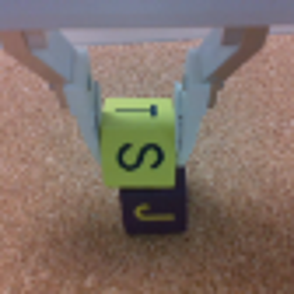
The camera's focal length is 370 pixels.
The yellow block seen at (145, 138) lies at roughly 179 millimeters from the camera.
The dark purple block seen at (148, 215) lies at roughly 199 millimeters from the camera.
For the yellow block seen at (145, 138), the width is 34 millimeters.
